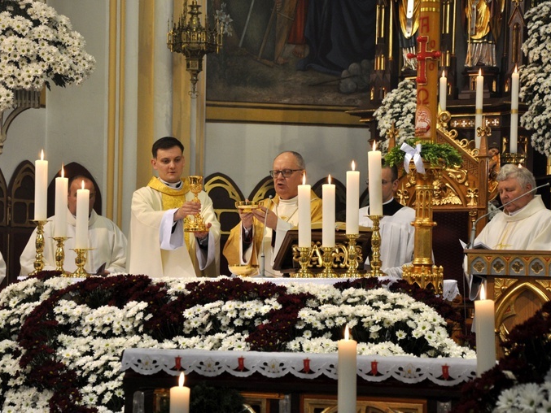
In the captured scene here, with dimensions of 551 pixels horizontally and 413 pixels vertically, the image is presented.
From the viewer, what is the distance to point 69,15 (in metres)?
15.6

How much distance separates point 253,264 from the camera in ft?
30.2

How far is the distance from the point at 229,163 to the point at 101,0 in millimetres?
2527

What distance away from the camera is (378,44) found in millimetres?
16259

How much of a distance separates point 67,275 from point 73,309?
1.02m

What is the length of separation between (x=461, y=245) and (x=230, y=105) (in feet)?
16.4

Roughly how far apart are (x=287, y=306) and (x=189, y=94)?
30.7ft

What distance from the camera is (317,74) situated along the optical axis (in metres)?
17.3

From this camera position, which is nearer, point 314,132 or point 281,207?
point 281,207

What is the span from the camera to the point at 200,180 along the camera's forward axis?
28.6 ft

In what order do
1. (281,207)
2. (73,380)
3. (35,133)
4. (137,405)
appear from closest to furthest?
(137,405), (73,380), (281,207), (35,133)

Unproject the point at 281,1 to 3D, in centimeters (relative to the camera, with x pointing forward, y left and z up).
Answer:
(1726, -6, 228)

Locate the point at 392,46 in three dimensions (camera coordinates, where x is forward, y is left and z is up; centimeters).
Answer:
(1633, -123, 168)

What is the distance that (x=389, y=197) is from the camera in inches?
471

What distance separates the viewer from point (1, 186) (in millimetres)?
14480

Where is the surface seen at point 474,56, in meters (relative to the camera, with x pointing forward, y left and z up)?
(15.25, -1.95, 1.47)

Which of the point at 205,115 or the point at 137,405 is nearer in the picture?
the point at 137,405

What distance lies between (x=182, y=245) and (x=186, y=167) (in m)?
6.22

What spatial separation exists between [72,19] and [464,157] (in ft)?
15.5

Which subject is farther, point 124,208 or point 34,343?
point 124,208

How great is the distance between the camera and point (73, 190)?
41.3 ft

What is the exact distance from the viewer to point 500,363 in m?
3.29

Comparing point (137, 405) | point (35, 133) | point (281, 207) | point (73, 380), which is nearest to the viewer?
point (137, 405)
